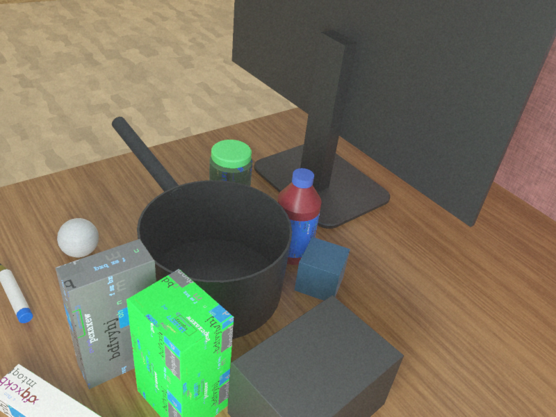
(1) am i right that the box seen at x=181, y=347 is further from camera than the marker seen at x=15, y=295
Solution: no
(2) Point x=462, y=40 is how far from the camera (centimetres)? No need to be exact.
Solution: It's about 66 centimeters away.
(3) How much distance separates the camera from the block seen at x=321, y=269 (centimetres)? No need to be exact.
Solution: About 74 centimeters.
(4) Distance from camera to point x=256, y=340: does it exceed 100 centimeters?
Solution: no
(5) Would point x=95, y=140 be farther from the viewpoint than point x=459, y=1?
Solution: yes
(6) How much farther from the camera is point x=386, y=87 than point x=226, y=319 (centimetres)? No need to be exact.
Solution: About 26 centimeters further away.
